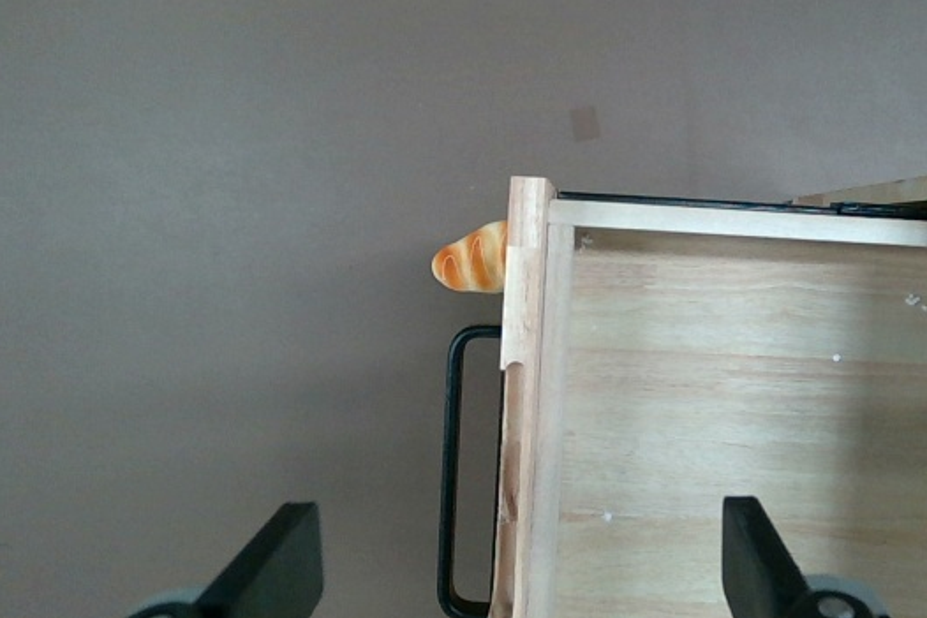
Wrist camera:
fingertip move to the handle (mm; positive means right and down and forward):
[-41, 177, 188]
